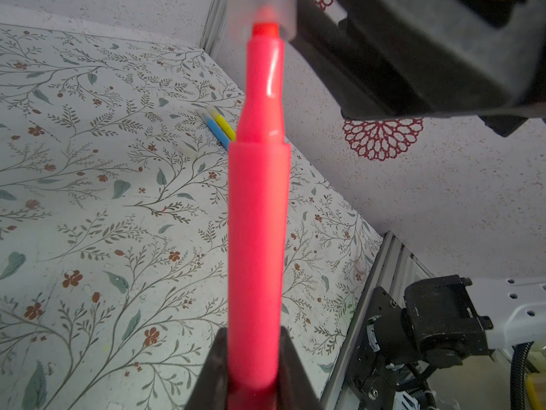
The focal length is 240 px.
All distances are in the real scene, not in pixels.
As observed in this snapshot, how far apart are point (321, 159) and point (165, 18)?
1.742 ft

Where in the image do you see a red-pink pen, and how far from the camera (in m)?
[257,220], 0.058 m

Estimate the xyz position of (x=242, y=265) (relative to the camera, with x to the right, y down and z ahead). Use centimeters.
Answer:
(-0.8, 1.5, 6.1)

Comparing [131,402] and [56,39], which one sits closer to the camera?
[131,402]

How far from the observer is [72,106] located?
34.0cm

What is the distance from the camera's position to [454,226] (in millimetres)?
571

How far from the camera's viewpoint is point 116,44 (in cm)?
48.7

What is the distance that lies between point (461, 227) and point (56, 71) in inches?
32.56

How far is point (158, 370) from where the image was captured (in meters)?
0.23

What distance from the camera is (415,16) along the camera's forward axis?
0.06 meters

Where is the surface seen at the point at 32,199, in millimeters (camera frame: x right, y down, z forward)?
(-266, -6, 245)

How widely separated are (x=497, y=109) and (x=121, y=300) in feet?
0.99

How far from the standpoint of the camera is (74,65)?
1.272 feet

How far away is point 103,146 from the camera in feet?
1.09

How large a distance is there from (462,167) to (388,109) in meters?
0.55

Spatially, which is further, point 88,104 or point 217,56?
point 217,56

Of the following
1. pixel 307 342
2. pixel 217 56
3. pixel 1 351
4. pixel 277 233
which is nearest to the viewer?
pixel 277 233

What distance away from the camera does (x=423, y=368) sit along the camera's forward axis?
16.26 inches

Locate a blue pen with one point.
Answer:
(219, 133)
